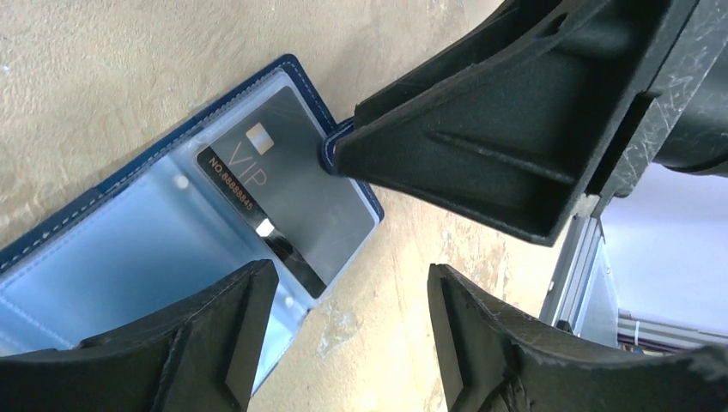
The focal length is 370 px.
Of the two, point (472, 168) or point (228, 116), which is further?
point (228, 116)

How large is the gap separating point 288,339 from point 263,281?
0.058 m

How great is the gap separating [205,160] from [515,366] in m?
0.129

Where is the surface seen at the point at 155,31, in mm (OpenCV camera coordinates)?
(-80, -66, 136)

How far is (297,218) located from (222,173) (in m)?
0.039

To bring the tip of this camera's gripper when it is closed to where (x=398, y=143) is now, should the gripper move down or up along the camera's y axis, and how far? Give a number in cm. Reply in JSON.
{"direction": "up", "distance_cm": 4.7}

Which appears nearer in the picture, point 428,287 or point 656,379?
point 656,379

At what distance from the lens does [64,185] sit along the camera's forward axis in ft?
0.388

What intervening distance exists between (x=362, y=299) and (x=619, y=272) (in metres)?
0.581

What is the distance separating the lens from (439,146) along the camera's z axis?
125mm

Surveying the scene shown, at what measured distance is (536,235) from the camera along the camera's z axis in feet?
0.394

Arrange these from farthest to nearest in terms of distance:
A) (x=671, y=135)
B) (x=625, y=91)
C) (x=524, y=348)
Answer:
(x=671, y=135) → (x=625, y=91) → (x=524, y=348)

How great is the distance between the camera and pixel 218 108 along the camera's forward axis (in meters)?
0.153

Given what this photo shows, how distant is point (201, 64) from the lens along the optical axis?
148mm

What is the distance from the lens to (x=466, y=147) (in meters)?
0.122

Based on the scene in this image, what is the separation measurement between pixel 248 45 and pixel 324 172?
0.066m

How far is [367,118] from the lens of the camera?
179mm

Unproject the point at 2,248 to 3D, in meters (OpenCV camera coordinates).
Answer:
(-0.109, 0.012, 0.109)

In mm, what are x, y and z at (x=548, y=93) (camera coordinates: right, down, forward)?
(54, -35, 111)

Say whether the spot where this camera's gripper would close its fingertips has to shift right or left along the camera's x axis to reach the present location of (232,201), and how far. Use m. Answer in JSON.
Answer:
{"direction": "left", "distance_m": 0.048}

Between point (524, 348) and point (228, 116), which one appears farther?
point (228, 116)

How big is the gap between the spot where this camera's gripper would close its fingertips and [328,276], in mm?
38

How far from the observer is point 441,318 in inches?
4.80

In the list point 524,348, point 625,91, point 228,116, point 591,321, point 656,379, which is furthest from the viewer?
point 591,321

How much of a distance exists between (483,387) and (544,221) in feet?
0.213

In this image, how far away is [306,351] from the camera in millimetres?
188

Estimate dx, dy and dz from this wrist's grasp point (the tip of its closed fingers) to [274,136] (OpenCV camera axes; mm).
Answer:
(-35, -57, 17)
